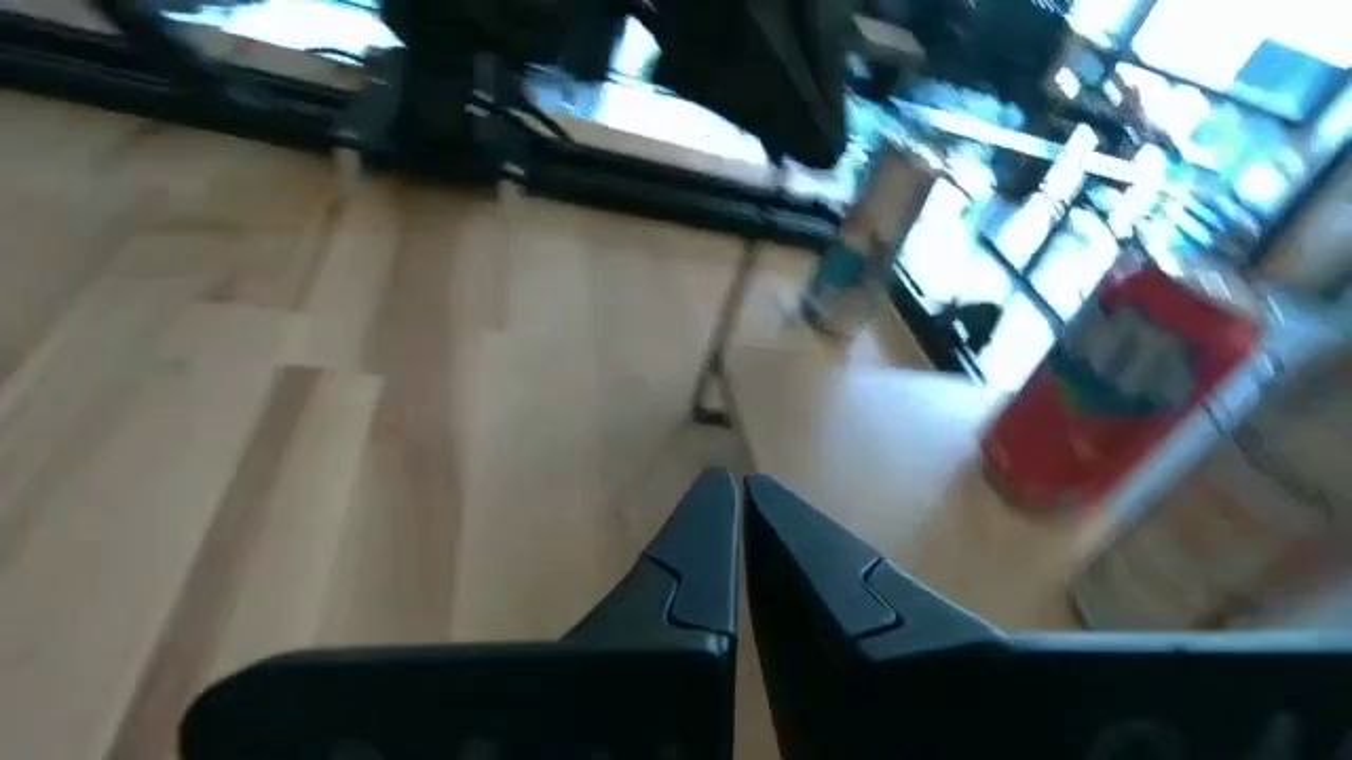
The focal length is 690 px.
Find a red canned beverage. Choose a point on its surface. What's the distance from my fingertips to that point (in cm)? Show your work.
Where the fingertips would meet: pixel (753, 499), depth ~ 10.9 cm
Red canned beverage: pixel (1162, 336), depth ~ 26.4 cm
Forward = object depth - fingertip depth = 26.4 - 10.9 = 15.5 cm
Right of the fingertips ~ 17.4 cm
Down from the fingertips ~ -3.6 cm
Total distance = sqrt(forward**2 + right**2 + down**2) = sqrt(15.5**2 + 17.4**2 + (-3.6)**2) = 23.6 cm
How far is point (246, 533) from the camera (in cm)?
25.2
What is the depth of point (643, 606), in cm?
6.3
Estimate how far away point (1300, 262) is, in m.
3.911
